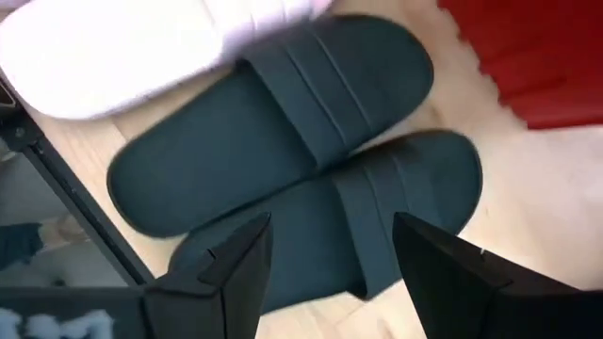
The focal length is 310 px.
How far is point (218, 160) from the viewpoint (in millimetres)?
207

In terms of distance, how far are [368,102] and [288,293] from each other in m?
0.14

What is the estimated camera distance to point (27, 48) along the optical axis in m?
0.18

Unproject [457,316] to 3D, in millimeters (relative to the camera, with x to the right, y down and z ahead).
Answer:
(35, 33, 69)

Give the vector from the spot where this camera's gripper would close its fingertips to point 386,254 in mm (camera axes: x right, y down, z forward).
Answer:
(44, 36, 89)

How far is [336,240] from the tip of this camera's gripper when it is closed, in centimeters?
10.9

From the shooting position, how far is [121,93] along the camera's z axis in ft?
0.63

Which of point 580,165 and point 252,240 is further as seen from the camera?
point 580,165

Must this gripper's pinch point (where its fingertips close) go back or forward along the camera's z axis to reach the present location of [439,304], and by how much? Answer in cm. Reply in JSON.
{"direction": "back", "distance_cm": 3.3}

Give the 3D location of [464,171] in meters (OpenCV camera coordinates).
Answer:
(0.120, 0.001, 0.225)

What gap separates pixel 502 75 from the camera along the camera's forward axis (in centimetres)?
22.0

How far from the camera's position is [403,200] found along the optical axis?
201 mm

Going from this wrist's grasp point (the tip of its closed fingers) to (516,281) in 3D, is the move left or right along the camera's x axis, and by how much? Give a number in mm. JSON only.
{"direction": "right", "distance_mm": 31}

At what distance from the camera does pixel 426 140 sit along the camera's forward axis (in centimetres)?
22.2

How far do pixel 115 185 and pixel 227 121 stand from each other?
0.09 metres

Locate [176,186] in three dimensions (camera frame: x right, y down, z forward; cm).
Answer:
(-8.5, 1.1, 20.5)

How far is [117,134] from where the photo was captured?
21.5 cm

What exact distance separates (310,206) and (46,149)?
0.19 metres

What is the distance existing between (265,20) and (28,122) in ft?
0.59

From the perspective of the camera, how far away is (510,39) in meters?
0.19

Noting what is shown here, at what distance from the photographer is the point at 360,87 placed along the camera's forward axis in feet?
0.65

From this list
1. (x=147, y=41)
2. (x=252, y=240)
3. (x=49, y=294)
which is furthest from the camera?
(x=147, y=41)

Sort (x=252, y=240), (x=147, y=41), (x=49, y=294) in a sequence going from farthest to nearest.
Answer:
(x=147, y=41)
(x=252, y=240)
(x=49, y=294)

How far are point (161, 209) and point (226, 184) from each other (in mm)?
47

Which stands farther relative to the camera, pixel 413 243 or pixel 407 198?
pixel 407 198

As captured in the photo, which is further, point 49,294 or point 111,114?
point 111,114

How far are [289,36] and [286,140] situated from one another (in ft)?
0.22
